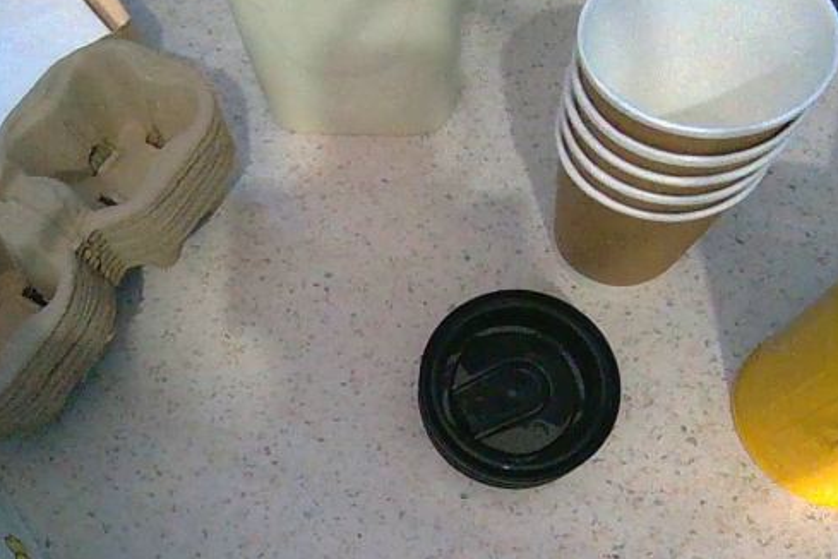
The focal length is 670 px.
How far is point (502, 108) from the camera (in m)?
0.408
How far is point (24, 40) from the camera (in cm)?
46.7
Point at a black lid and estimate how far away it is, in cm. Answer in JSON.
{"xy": [520, 390], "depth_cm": 31.7}
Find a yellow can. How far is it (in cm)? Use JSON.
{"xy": [818, 390], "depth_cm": 25.6}
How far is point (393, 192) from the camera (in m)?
0.396
